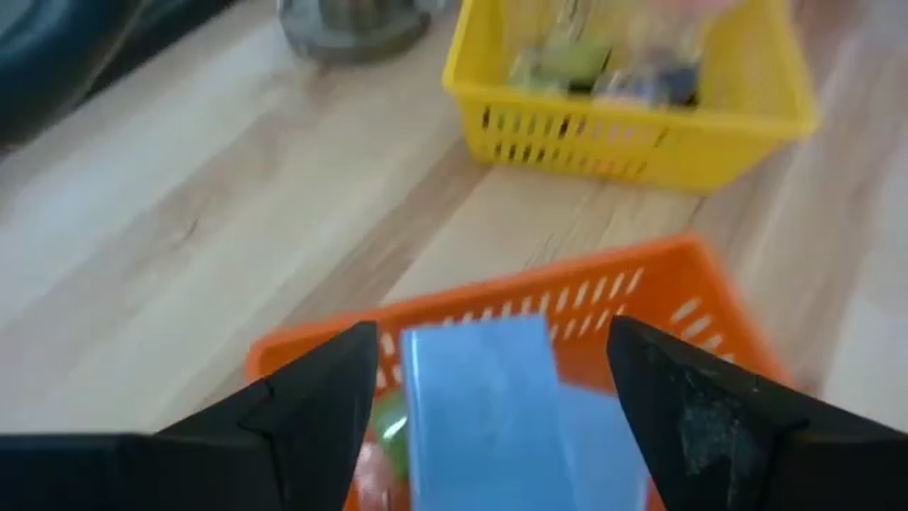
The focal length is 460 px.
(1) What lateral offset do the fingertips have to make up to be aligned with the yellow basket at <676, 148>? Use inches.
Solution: Around 3 in to the right.
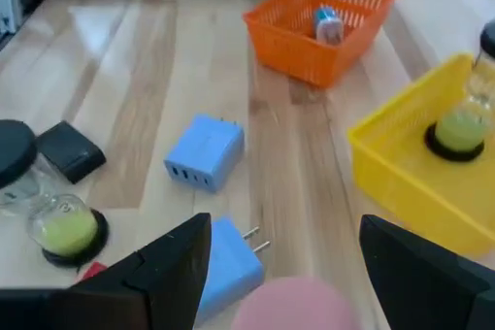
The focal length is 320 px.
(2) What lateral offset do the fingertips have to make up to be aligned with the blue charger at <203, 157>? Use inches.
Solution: Around 2 in to the left.
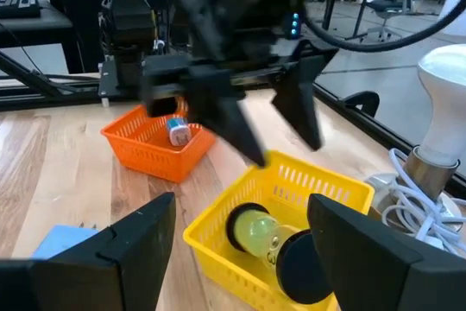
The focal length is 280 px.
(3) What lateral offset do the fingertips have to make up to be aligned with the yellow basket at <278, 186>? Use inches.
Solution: Around 2 in to the right.
